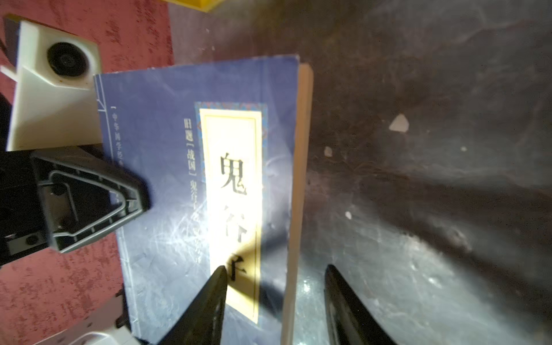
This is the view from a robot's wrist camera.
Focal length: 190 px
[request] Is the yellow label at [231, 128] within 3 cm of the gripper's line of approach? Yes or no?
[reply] no
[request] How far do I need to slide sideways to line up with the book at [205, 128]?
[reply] Should be 2.8 cm left.
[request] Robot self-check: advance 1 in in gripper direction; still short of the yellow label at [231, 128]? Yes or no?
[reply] no
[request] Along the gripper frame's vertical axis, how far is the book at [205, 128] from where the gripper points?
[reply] The gripper should go 6.4 cm up.
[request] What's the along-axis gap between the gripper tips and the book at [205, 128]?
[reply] Around 2.1 cm forward.
